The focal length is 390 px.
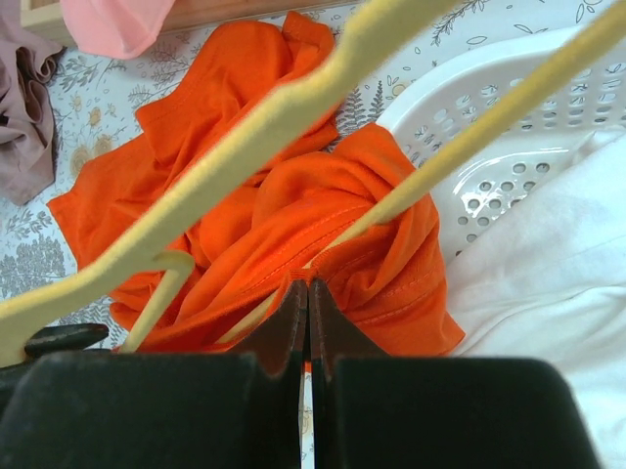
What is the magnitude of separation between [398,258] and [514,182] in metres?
0.121

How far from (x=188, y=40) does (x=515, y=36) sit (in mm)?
272

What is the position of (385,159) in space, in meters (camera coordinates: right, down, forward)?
(0.030, -0.033, 0.160)

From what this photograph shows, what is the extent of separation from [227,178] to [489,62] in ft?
0.399

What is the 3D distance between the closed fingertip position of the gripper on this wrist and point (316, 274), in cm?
0.6

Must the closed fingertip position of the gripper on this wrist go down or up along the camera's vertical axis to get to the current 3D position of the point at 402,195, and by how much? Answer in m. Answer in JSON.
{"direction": "up", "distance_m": 0.036}

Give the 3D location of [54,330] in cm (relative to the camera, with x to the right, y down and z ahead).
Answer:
(-11.4, 4.1, 16.7)

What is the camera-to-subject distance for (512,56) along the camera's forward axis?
152 millimetres

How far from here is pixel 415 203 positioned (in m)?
0.150

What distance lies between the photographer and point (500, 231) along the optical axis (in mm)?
192

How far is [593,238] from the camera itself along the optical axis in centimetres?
17.2

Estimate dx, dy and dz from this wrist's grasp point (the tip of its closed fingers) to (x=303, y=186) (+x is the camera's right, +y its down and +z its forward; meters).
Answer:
(-0.003, -0.044, 0.035)

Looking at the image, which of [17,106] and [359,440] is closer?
[359,440]

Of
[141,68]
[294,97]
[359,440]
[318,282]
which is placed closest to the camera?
[359,440]

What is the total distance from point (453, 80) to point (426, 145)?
0.041 meters

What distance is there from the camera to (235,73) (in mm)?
302

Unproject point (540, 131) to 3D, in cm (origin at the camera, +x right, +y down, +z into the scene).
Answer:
(12.5, -5.9, 20.9)

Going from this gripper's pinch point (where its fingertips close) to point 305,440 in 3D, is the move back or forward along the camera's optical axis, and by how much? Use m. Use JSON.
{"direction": "back", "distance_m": 0.074}

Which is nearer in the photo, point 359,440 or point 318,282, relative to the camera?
point 359,440

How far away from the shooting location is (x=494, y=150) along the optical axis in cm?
22.8

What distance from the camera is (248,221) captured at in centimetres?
25.5

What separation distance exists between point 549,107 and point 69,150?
1.532ft

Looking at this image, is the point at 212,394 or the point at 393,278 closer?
the point at 212,394

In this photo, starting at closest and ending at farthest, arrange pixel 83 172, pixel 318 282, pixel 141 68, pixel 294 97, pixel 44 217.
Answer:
pixel 294 97 < pixel 318 282 < pixel 141 68 < pixel 83 172 < pixel 44 217

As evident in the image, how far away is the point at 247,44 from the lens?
29.8cm

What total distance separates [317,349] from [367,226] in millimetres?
79

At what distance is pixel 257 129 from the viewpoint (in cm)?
9.9
